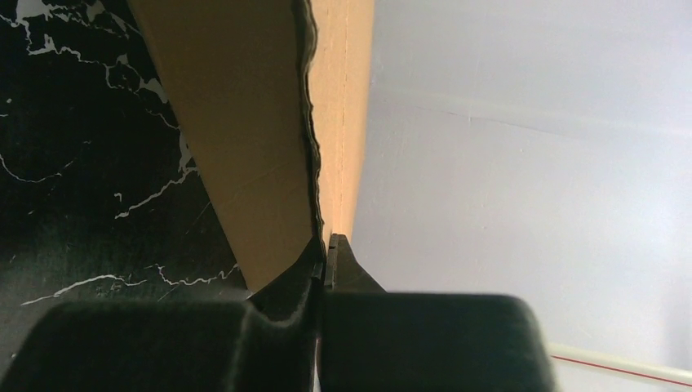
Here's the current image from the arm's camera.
From the lens, the spot at [469, 202] is about 65.9cm away.
Seen from the camera, the spot at [386, 57] lies at a depth of 71.1cm.
The depth at the spot at [619, 220] is 62.7cm.
In camera coordinates, the spot at [222, 124] has a depth of 13.8cm.
Of the spot at [657, 61] and the spot at [86, 229], the one farther from the camera is the spot at [657, 61].
The estimated depth of the spot at [457, 197] from the camera is 66.3cm.
